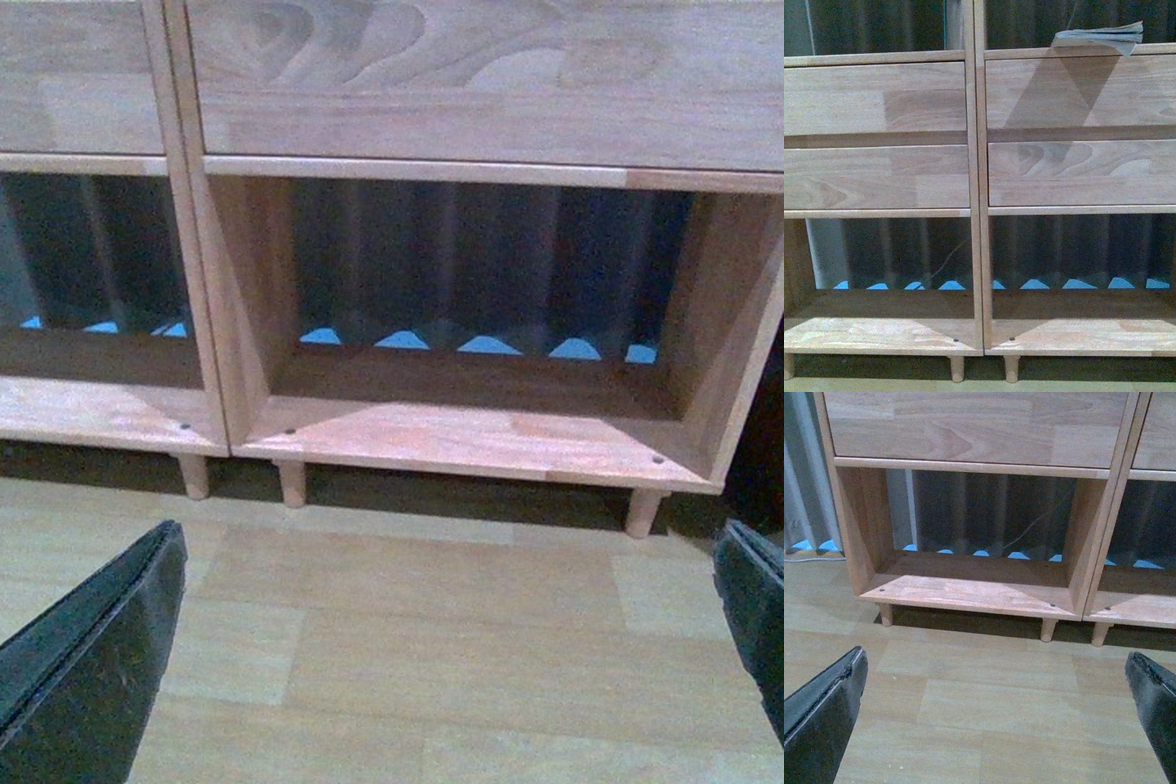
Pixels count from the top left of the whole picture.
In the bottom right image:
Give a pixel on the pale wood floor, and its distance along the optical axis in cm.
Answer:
(975, 694), 76.4 cm

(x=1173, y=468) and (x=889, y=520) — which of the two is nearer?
(x=1173, y=468)

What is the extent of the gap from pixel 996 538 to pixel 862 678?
108.8 cm

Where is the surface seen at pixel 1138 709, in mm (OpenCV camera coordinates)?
(47, 36, 98)

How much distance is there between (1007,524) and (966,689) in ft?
2.01

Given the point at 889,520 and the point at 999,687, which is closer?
the point at 999,687

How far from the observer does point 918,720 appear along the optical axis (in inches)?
27.46

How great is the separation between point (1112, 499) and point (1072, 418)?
0.18m

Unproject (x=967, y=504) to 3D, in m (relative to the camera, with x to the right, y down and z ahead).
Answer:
(-0.041, -0.285, 1.115)

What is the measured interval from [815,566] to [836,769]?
132.4 cm

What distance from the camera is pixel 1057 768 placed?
0.62m

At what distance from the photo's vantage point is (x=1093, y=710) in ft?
2.42

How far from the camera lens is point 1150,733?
92mm

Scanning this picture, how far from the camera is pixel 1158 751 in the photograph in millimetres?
89

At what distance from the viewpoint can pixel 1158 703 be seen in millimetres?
88

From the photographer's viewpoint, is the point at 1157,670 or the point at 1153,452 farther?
the point at 1153,452

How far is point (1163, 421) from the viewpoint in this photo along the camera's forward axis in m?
0.60

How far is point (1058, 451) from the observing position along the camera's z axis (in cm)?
63.7
